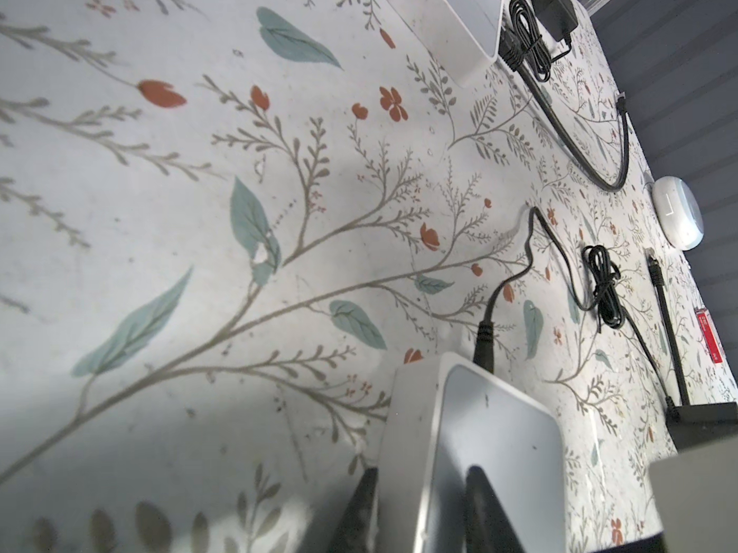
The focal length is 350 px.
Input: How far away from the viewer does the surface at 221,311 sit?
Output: 95 mm
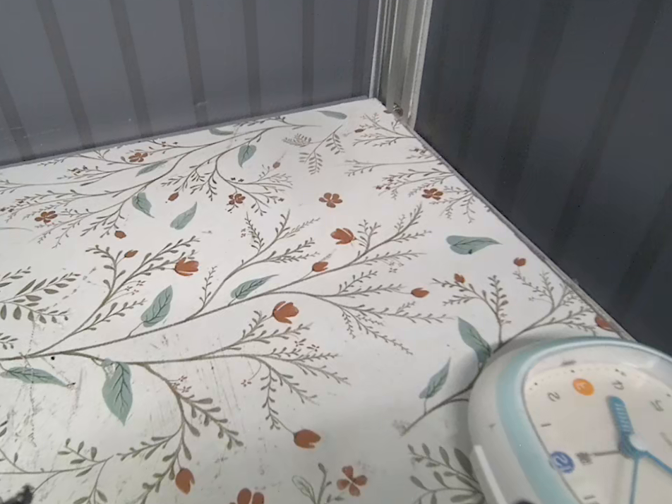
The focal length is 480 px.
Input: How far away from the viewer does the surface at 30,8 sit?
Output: 353 mm
